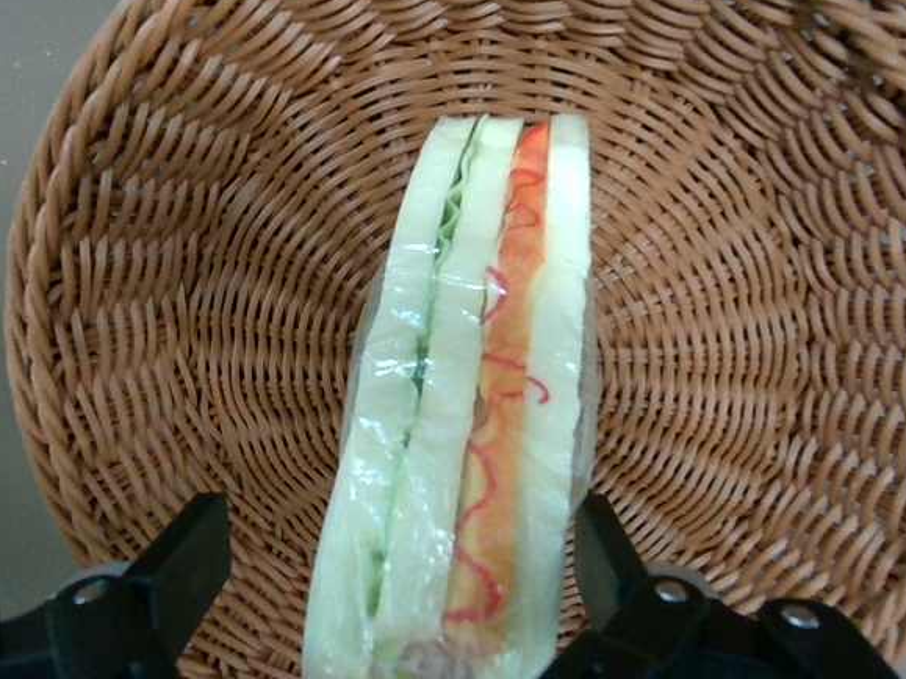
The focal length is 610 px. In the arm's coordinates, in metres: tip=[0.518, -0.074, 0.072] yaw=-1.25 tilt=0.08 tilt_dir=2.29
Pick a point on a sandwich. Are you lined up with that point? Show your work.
Sandwich: pixel (481, 399)
Where the gripper would land: (406, 505)
Offset right in the image ≈ 0.020 m
Offset up in the image ≈ 0.039 m
Image right, in the arm's axes = (cos(yaw), sin(yaw)) = (cos(-1.25), sin(-1.25)) = (0.315, -0.949)
Image up, in the arm's axes = (-sin(yaw), cos(yaw)) = (0.949, 0.315)
Move = offset right × image right + offset up × image up = 0.020 × (0.315, -0.949) + 0.039 × (0.949, 0.315) = (0.043, -0.007) m
Target = tip + move = (0.518, -0.074) + (0.043, -0.007) = (0.561, -0.081) m
Distance to move = √(0.043² + (-0.007)²) = 0.044 m
Lined up (within 0.02 m)? 0.044 ≥ 0.02, so no
